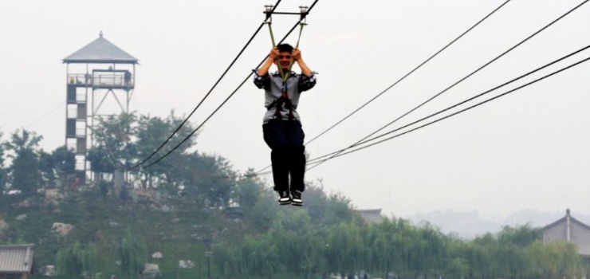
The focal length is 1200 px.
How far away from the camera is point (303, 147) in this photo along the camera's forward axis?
683 inches

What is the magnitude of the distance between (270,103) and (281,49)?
2.89 feet

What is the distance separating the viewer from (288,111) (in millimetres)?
16844

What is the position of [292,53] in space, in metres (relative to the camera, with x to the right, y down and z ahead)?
(-0.04, -1.19, 16.42)

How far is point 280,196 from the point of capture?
1767cm

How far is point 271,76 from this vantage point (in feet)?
55.0

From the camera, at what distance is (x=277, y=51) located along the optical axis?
1639 cm

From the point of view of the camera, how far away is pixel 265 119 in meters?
17.0

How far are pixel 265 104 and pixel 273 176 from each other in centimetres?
123

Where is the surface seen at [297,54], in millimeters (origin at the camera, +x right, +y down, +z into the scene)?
(38, -1164, 16422)

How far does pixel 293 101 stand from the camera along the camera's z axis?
1689 cm

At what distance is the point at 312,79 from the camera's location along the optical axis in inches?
655

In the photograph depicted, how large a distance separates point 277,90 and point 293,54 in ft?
2.09

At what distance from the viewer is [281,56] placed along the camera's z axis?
16.5 m

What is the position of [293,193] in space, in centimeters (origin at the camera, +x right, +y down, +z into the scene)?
(-2, 79, 1758)
